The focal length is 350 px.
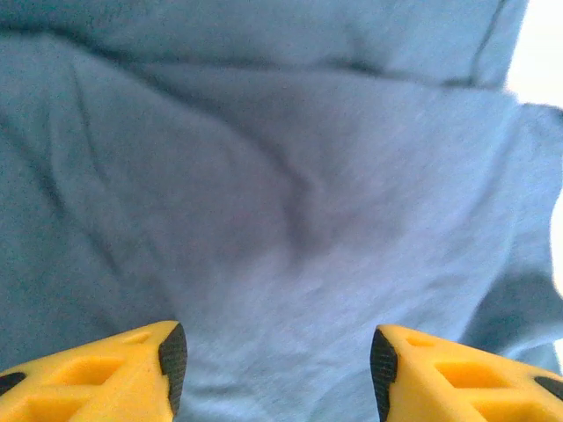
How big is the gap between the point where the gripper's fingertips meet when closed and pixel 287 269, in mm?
34

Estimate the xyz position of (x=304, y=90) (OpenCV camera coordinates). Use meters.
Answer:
(0.011, -0.045, 0.127)

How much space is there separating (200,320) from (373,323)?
6.9 centimetres

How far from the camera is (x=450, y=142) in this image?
153mm

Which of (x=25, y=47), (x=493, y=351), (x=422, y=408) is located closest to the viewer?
(x=422, y=408)

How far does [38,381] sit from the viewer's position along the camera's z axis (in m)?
0.06

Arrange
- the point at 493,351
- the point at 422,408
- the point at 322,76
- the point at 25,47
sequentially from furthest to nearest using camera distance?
the point at 493,351, the point at 322,76, the point at 25,47, the point at 422,408

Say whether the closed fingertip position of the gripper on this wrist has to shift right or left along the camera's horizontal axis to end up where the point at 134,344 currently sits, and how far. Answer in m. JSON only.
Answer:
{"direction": "left", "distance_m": 0.033}

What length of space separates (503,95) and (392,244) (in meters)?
0.10

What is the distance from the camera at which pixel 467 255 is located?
6.19 inches

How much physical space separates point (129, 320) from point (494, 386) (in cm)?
9.5

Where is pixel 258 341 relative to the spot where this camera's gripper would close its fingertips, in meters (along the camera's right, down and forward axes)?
(-0.007, 0.010, 0.027)

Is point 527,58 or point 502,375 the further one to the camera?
point 527,58

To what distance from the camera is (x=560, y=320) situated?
182 mm

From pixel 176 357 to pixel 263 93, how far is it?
88 millimetres

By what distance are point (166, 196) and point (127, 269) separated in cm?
2.5

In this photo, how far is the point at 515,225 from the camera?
169mm

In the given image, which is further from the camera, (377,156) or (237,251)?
(377,156)

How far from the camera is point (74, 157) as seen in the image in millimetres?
100

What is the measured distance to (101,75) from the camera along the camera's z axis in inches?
4.02

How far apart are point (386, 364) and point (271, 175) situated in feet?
0.23

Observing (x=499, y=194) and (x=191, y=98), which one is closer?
(x=191, y=98)

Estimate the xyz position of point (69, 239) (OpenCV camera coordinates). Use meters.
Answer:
(-0.060, 0.007, 0.099)

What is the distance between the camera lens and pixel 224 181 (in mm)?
116

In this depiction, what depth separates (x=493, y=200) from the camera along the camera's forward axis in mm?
164

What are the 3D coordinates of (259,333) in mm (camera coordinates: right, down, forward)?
(-6, 42, 120)

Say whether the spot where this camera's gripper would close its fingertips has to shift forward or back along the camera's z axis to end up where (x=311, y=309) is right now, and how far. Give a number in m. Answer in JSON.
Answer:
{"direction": "forward", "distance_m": 0.034}
